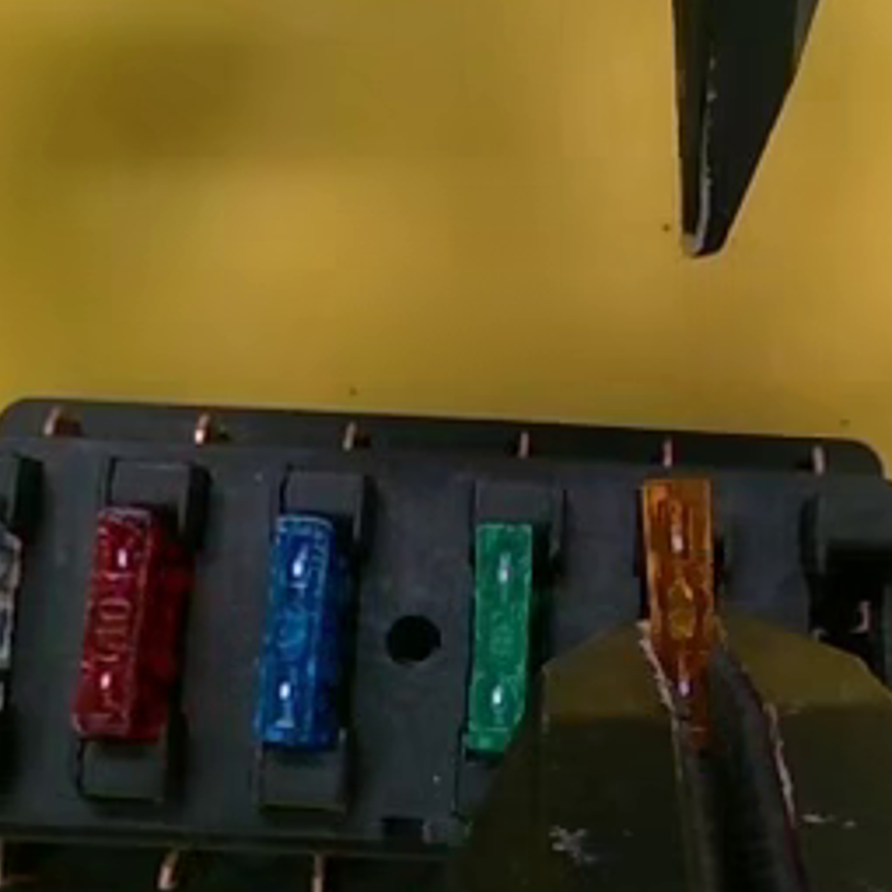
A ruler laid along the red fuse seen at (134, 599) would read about 0.7 in.
